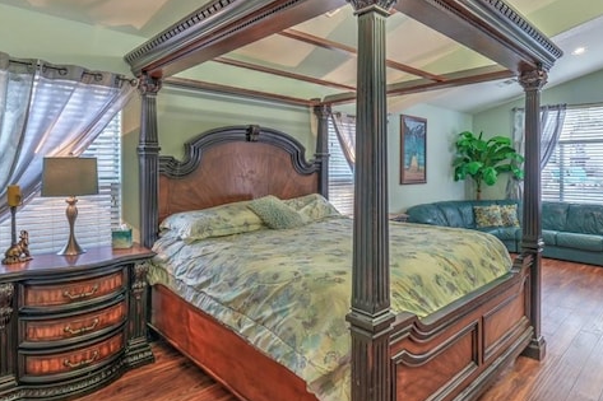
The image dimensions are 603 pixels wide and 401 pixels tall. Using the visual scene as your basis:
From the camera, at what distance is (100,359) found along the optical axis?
252 centimetres

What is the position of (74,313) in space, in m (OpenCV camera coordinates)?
(-1.35, 0.67, 2.41)

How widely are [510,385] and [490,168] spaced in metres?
4.64

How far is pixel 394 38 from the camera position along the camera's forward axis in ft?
12.2

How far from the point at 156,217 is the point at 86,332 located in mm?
961

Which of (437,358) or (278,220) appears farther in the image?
(278,220)

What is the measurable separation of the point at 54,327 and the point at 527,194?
3.22m

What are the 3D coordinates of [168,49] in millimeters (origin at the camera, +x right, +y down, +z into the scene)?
(-846, -976, 2461)

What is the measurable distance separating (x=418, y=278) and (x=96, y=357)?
202cm

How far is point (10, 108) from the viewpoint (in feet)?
8.16

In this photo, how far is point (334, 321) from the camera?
167 centimetres

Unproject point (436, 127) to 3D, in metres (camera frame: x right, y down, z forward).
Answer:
(2.25, -1.22, 6.29)

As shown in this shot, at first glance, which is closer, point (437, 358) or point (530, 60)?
point (437, 358)

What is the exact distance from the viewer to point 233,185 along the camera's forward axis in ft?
12.3

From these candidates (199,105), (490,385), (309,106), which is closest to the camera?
(490,385)

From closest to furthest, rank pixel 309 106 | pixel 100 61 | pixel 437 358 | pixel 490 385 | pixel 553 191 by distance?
pixel 437 358 < pixel 490 385 < pixel 100 61 < pixel 309 106 < pixel 553 191

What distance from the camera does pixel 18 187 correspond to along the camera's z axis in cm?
246

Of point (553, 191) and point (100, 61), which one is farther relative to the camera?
point (553, 191)

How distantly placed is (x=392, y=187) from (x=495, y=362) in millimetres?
3421

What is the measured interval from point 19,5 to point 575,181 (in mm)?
7349

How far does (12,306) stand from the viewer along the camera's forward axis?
229 cm

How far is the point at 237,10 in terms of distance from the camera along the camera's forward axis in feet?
6.14

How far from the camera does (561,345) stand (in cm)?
298
